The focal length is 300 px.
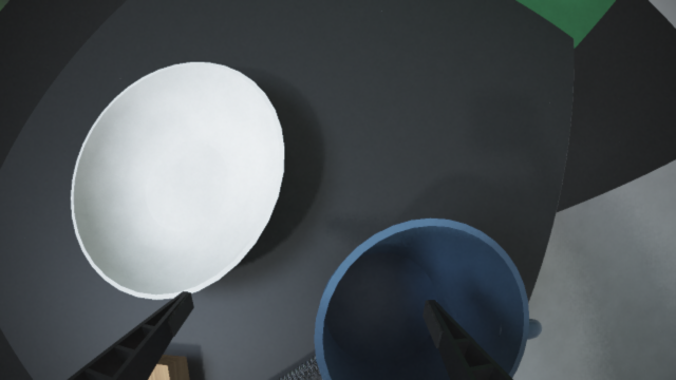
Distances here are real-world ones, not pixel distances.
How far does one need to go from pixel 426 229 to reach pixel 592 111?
1.576 m

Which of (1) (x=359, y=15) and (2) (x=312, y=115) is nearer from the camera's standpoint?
(2) (x=312, y=115)

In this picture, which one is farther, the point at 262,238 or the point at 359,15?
the point at 359,15

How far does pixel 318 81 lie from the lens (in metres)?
0.265

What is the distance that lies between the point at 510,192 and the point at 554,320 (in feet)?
1.788

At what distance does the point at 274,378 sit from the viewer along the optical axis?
0.191 m

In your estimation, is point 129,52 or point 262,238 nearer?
point 262,238

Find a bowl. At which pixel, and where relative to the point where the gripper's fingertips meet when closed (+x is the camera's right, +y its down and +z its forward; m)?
(177, 179), offset (-0.121, -0.053, 0.122)

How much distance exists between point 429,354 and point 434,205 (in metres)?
0.115

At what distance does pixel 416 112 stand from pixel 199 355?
0.273 meters

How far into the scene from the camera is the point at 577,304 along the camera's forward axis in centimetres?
48.5

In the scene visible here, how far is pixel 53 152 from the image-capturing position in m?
0.237

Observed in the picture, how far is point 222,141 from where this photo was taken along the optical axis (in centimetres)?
23.8

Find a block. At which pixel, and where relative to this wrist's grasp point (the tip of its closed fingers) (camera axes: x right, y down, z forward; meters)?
(171, 368), offset (-0.104, 0.081, 0.058)

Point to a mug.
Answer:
(398, 293)

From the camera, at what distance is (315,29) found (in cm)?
28.6

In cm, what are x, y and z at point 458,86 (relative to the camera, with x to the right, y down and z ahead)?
(11.9, -10.3, 27.1)

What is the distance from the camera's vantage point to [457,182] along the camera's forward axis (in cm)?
24.1

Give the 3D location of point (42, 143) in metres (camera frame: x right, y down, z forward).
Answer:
(-0.357, -0.057, 0.240)

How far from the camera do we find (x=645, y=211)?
0.386 metres
